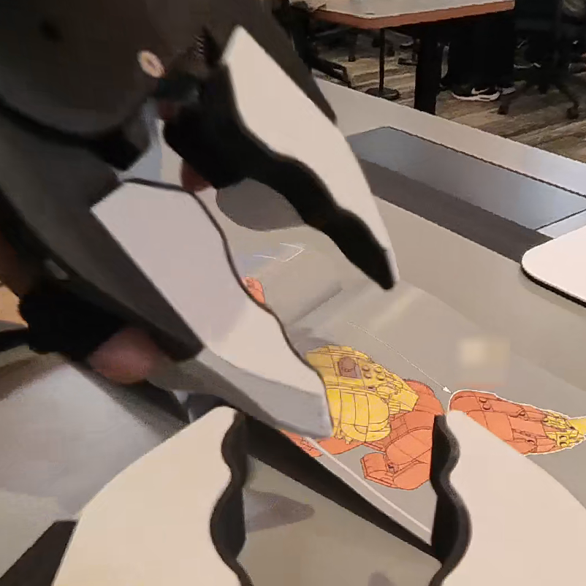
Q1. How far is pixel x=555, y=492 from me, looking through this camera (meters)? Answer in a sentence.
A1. Pixel x=555, y=492 is at a depth of 0.093 meters.

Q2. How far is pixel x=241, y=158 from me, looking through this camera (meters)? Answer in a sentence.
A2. Pixel x=241, y=158 is at a depth of 0.196 meters.

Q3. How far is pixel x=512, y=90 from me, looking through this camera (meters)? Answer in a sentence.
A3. Pixel x=512, y=90 is at a depth of 4.150 meters.

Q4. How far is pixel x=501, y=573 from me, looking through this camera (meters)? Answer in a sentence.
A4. Pixel x=501, y=573 is at a depth of 0.075 meters.

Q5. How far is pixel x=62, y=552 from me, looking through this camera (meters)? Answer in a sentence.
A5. Pixel x=62, y=552 is at a depth of 0.082 meters.

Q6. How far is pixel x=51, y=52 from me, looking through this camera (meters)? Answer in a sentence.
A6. Pixel x=51, y=52 is at a depth of 0.149 meters.

